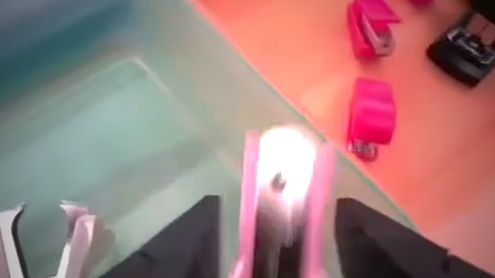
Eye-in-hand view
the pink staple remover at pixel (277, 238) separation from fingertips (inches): 0.5
